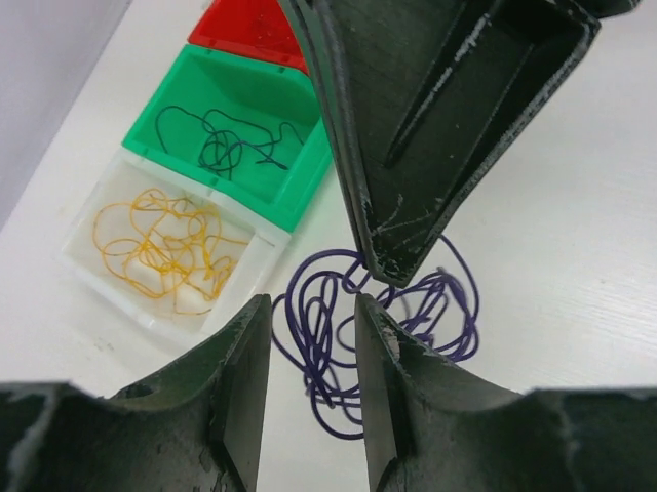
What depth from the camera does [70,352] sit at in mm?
451

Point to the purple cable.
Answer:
(318, 338)

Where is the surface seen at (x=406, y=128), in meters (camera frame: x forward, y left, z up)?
(0.112, -0.019, 0.030)

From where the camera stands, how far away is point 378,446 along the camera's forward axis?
9.2cm

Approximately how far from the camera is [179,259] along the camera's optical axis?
435mm

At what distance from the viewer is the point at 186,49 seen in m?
0.425

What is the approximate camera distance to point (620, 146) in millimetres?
341

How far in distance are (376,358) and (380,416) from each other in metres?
0.013

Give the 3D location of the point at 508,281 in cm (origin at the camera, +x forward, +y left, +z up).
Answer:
(33.5, -13.5, -2.7)

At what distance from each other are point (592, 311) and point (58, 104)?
0.669 m

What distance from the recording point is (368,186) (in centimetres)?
11.6

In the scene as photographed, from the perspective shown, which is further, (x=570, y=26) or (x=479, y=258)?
(x=479, y=258)

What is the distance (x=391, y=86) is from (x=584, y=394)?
9.0 centimetres

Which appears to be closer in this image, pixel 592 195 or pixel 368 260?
pixel 368 260

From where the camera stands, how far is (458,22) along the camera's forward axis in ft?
0.346

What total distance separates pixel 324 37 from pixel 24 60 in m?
0.624

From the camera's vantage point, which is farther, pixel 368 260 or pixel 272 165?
pixel 272 165

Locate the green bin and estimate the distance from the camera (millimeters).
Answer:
(306, 195), 379 millimeters

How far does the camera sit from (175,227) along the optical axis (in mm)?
449
